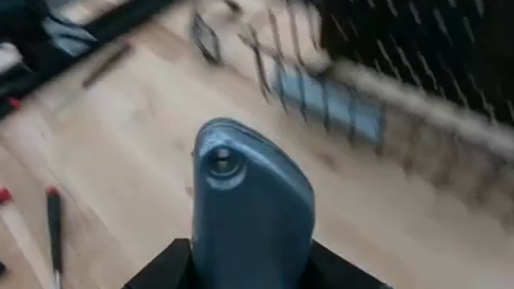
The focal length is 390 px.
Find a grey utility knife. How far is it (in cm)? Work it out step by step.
Location: (247, 217)
Opposite edges: (192, 257), (305, 262)
Size in the image = √((305 − 192)² + (262 − 257)²) = 113 px
Real size ≈ 2.5 cm
Depth = focal length × real size ÷ size in the image = 390 × 2.5 ÷ 113 = 8.6 cm
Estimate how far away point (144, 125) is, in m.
0.514
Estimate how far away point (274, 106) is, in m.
0.491
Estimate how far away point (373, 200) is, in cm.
38.8
